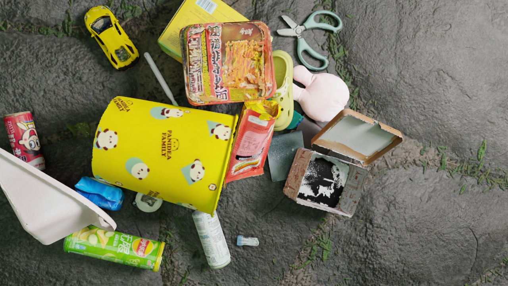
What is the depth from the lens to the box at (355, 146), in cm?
87.0
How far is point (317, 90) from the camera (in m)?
0.869
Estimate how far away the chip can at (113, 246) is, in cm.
85.1
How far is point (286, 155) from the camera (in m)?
0.902
